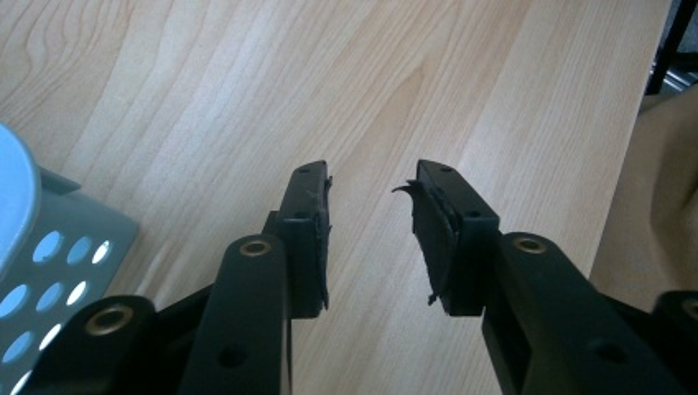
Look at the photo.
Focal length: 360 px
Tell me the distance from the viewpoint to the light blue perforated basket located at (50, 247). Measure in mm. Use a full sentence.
The estimated depth of the light blue perforated basket located at (50, 247) from the camera is 97 millimetres.
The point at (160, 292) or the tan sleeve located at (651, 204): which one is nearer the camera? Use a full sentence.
Of the point at (160, 292) and the tan sleeve located at (651, 204), the one in front from the camera's view is the point at (160, 292).
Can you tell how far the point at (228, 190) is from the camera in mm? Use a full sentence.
Measured from the camera, the point at (228, 190) is 159 millimetres away.
